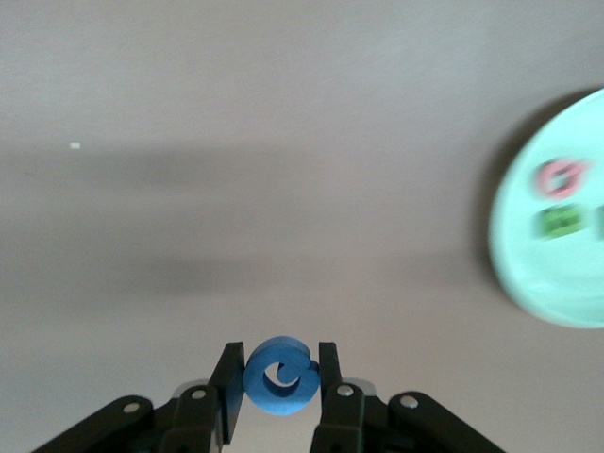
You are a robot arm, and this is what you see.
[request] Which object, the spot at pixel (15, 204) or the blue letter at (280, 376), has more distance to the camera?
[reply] spot at pixel (15, 204)
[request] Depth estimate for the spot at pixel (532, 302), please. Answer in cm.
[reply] 30.6
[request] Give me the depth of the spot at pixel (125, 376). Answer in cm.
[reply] 35.1
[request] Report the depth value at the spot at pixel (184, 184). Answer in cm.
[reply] 29.5
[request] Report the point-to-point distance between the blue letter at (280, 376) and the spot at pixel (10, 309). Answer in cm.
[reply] 31.3
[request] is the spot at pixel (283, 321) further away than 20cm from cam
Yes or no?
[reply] Yes
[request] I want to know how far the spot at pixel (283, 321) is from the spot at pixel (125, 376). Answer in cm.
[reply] 16.6
